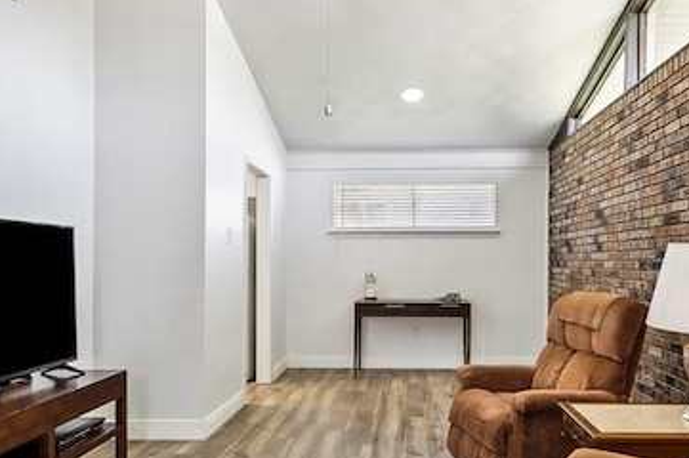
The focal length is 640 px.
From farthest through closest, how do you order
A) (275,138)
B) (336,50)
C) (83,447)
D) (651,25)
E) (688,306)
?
(275,138), (336,50), (651,25), (83,447), (688,306)

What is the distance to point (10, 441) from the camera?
2.43 m

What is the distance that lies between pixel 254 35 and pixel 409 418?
119 inches

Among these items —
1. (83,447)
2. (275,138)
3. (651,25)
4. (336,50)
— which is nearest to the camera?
(83,447)

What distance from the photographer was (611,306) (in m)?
3.09

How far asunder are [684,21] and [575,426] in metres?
2.50

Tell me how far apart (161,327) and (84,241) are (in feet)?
2.33

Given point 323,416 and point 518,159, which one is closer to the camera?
point 323,416

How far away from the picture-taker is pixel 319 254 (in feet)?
22.0

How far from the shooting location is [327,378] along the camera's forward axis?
6.11m

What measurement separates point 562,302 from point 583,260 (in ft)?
5.28

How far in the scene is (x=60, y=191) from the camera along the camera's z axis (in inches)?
152

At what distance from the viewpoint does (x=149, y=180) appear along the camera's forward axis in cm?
423

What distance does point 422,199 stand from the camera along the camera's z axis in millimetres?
6682

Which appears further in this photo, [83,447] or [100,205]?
[100,205]

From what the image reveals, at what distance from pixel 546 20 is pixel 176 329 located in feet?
10.8

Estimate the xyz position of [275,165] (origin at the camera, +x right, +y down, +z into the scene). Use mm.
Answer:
(-649, -606, 6271)

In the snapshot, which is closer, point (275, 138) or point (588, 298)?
point (588, 298)

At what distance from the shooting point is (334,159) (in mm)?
6764

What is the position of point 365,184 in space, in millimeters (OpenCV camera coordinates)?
(233, -462, 6738)

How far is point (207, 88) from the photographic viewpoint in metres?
4.25

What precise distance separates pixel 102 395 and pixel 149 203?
1.44 meters

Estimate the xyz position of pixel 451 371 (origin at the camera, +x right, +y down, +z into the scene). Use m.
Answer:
(1.11, 1.48, 6.46)
